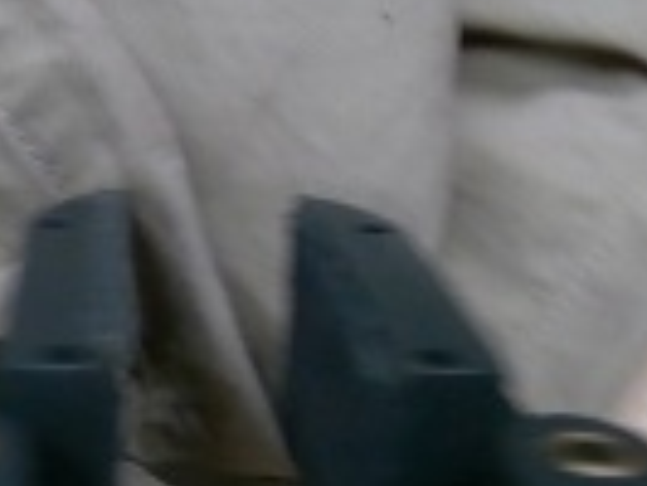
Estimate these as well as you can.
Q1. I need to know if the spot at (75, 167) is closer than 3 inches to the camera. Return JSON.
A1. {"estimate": false}

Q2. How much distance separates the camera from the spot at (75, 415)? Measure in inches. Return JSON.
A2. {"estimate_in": 2.8}

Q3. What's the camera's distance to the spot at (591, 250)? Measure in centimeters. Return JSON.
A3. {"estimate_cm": 12.8}

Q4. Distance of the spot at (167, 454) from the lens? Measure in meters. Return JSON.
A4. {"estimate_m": 0.106}

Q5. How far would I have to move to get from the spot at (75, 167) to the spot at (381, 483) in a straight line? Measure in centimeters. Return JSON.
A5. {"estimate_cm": 4.9}

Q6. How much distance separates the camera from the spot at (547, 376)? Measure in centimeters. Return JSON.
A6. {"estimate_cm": 11.6}

